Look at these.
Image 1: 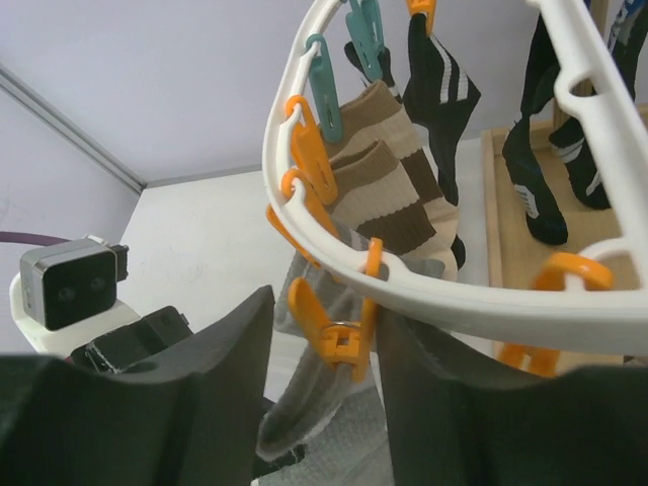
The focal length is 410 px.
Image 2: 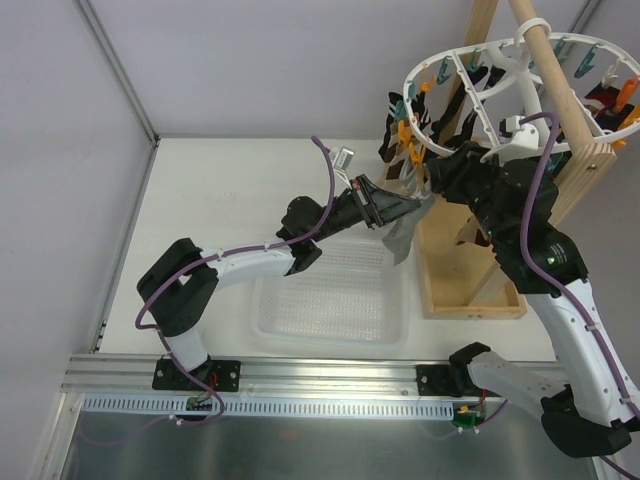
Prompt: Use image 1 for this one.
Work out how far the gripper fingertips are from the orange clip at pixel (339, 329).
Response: 1.4 cm

